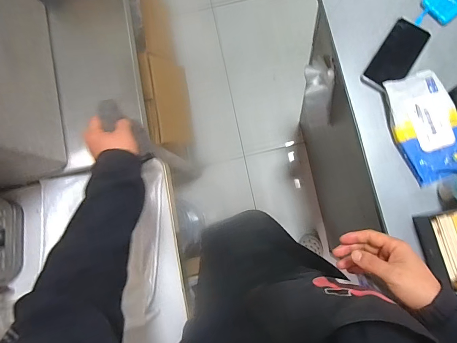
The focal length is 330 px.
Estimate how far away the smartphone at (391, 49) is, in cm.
63.5
